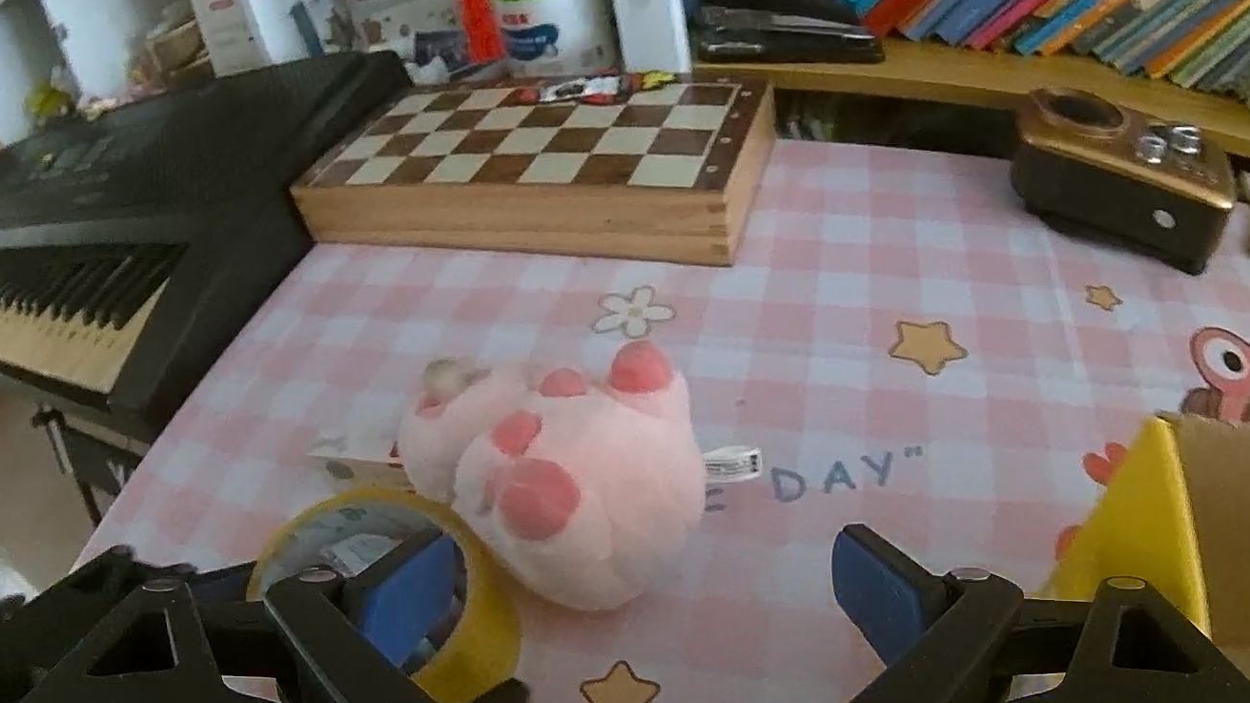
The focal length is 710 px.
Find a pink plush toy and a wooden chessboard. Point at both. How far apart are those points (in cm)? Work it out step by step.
Pink plush toy: at (582, 480), depth ≈ 19.5 cm
Wooden chessboard: at (650, 174), depth ≈ 34.8 cm
Offset in the image plane ≈ 12.9 cm
Depth offset = 34.8 - 19.5 = 15.3 cm
Straight-line distance = √(offset in the image plane² + depth offset²) = √(12.9² + 15.3²) = 20.0 cm
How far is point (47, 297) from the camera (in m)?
0.459
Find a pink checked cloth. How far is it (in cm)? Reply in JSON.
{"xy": [963, 463], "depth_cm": 26.0}
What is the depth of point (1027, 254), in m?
0.341
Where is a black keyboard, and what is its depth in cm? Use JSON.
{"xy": [110, 252], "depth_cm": 47.5}
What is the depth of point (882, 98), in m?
0.457
